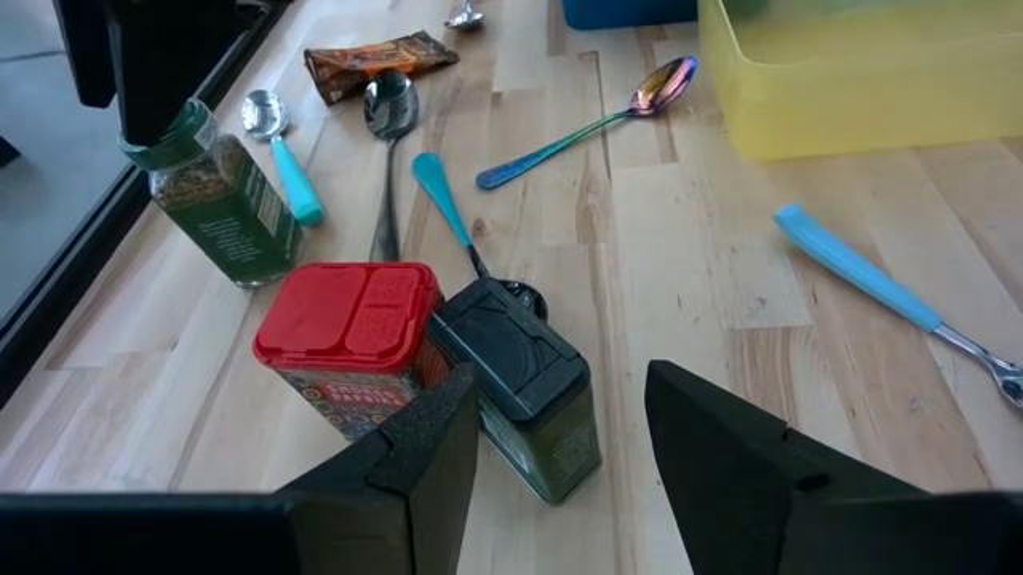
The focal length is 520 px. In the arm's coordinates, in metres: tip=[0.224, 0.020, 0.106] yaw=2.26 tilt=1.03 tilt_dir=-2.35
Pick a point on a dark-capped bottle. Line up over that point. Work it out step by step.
Dark-capped bottle: pixel (520, 384)
Where the gripper would land: (598, 531)
Offset right in the picture: about -0.017 m
Offset up in the picture: about 0.024 m
Picture right, in the arm's axes = (cos(yaw), sin(yaw)) = (cos(2.26), sin(2.26)) = (-0.636, 0.772)
Picture up, in the arm's axes = (-sin(yaw), cos(yaw)) = (-0.772, -0.636)
Move = offset right * picture right + offset up * picture up = -0.017 * (-0.636, 0.772) + 0.024 * (-0.772, -0.636) = (-0.008, -0.028) m
Target = tip + move = (0.224, 0.020) + (-0.008, -0.028) = (0.216, -0.008) m
Distance to move = sqrt((-0.008)^2 + (-0.028)^2) = 0.029 m
Lined up before the move (within 0.02 m)? 0.029 >= 0.02, so no
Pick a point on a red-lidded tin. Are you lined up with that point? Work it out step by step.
Red-lidded tin: pixel (354, 334)
Where the gripper would land: (598, 531)
Offset right in the picture: about -0.077 m
Offset up in the picture: about 0.050 m
Picture right, in the arm's axes = (cos(yaw), sin(yaw)) = (cos(2.26), sin(2.26)) = (-0.636, 0.772)
Picture up, in the arm's axes = (-sin(yaw), cos(yaw)) = (-0.772, -0.636)
Move = offset right * picture right + offset up * picture up = -0.077 * (-0.636, 0.772) + 0.050 * (-0.772, -0.636) = (0.010, -0.091) m
Target = tip + move = (0.224, 0.020) + (0.010, -0.091) = (0.234, -0.071) m
Distance to move = sqrt(0.010^2 + (-0.091)^2) = 0.092 m
Lined up (within 0.02 m)? 0.092 >= 0.02, so no
